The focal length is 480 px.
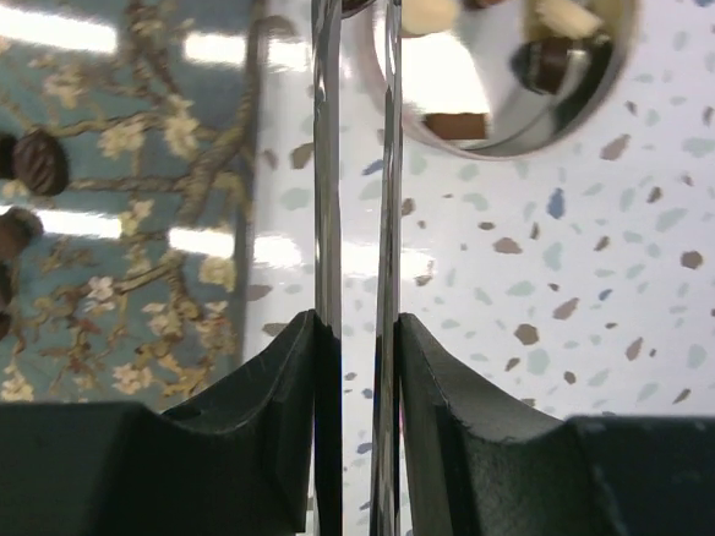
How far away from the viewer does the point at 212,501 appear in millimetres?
51

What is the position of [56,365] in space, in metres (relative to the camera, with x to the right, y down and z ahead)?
(-0.199, 0.064, 0.318)

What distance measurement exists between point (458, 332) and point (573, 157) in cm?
14.5

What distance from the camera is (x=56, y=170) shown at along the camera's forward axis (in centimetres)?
26.8

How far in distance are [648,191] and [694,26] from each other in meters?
0.107

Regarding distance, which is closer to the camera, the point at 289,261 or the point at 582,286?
the point at 289,261

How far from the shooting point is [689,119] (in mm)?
321

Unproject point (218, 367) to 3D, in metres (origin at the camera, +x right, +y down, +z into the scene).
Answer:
(-0.096, 0.069, 0.335)

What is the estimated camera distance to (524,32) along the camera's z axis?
11.37 inches

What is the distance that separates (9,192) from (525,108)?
316 millimetres

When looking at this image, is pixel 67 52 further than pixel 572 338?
No

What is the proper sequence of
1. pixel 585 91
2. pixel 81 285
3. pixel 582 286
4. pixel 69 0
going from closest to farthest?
pixel 69 0 < pixel 585 91 < pixel 81 285 < pixel 582 286

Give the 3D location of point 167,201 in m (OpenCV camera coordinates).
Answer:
(-0.115, -0.040, 0.292)

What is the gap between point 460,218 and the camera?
1.068 ft

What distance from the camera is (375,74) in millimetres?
288

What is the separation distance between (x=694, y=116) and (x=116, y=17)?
36.6 cm

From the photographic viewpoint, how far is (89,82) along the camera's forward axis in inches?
10.43

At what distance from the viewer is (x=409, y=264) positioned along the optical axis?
0.332 meters

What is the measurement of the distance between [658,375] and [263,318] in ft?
1.054

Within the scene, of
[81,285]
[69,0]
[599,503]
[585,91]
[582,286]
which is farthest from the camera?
[582,286]

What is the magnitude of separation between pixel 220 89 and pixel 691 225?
34.0 cm

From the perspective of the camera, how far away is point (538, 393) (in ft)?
1.251

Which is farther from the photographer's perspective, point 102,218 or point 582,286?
point 582,286
